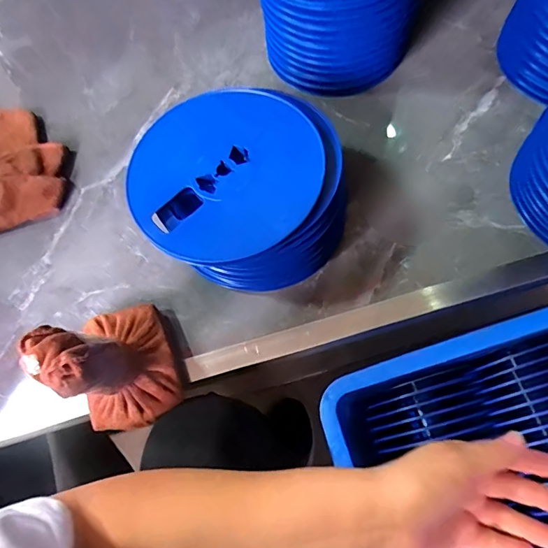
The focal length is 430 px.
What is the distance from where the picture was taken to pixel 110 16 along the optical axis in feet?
2.069

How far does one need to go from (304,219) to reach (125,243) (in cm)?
22.9

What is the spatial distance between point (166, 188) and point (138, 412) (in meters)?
0.205

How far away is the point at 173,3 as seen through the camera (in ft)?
1.980

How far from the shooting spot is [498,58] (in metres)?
0.513

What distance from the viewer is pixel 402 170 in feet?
1.564

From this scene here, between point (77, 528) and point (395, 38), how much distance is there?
1.750ft

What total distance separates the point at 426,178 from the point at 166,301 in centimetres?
30.9

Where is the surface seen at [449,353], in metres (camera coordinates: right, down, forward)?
(0.181, 0.082, 0.448)

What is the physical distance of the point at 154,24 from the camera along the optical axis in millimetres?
596

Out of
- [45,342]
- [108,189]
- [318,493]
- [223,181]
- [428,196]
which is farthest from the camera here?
[108,189]

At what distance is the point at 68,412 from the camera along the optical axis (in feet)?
1.413

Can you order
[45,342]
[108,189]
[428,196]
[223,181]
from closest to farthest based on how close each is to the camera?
[45,342] < [223,181] < [428,196] < [108,189]

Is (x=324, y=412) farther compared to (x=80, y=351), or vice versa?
(x=324, y=412)

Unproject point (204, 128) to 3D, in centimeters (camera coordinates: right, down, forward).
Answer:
(-6.3, -13.2, 39.2)

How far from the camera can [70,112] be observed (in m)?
0.574

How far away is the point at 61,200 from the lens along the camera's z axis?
513 millimetres

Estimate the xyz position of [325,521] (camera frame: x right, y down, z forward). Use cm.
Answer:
(3.3, 16.1, 28.3)

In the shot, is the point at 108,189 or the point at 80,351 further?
the point at 108,189

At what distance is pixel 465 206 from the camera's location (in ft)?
1.499

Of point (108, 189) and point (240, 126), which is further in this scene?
point (108, 189)

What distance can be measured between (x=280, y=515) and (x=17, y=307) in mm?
369

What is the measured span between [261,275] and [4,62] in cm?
120.4
